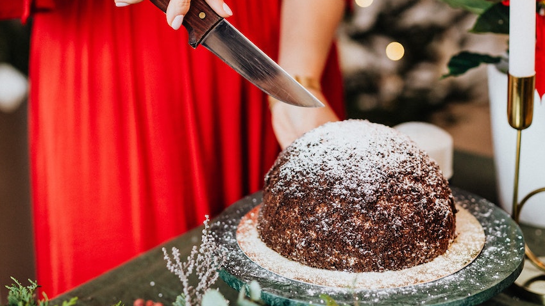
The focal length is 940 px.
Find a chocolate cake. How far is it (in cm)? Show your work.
Position in the image: (356, 200)
Endpoints: (263, 194), (455, 210)
Size in the image = √((455 - 263)² + (210 - 194)²) = 193 px
Real size ≈ 17.5 cm
Depth = focal length × real size / size in the image = 940 × 17.5 / 193 = 85.2 cm
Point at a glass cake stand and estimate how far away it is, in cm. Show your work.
Position in the image: (388, 299)
Endpoints: (221, 274), (519, 273)
Size in the image = √((519 - 221)² + (274 - 273)²) = 298 px
Real size ≈ 25.4 cm
Depth = focal length × real size / size in the image = 940 × 25.4 / 298 = 80.1 cm
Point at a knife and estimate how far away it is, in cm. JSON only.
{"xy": [218, 36], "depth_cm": 85.7}
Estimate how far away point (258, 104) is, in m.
1.197
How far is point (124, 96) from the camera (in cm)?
111.9
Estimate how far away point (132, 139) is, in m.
1.122
